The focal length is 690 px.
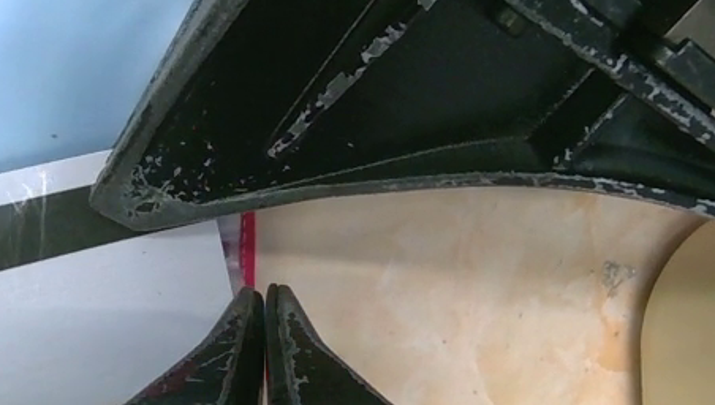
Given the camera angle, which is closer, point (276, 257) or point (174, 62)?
point (174, 62)

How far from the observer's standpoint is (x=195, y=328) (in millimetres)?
156

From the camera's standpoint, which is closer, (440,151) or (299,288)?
(440,151)

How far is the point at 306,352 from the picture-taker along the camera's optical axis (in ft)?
0.341

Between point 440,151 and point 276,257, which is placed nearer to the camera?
point 440,151

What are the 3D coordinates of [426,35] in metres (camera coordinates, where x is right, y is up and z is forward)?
(0.010, 0.024, 0.100)

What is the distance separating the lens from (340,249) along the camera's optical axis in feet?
0.563

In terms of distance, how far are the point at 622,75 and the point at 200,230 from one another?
9.4 centimetres

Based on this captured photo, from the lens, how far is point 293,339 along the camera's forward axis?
10.9 cm

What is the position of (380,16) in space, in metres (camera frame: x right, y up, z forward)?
(0.003, 0.026, 0.097)

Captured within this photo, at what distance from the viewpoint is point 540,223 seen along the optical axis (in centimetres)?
19.3

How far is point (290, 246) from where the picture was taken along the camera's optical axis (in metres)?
0.166

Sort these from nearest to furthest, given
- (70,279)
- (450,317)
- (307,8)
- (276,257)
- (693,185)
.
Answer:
1. (307,8)
2. (693,185)
3. (70,279)
4. (276,257)
5. (450,317)

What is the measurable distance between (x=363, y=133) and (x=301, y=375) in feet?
0.131

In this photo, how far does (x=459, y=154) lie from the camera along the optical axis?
0.115 meters

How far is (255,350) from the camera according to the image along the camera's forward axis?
10.8cm

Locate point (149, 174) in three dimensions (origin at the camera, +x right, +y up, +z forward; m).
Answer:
(-0.036, 0.005, 0.115)

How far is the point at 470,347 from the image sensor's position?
0.193m

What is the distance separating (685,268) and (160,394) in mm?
155

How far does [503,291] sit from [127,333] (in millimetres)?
101

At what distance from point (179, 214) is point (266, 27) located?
0.042 metres

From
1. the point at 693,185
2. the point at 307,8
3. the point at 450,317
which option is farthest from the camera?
the point at 450,317
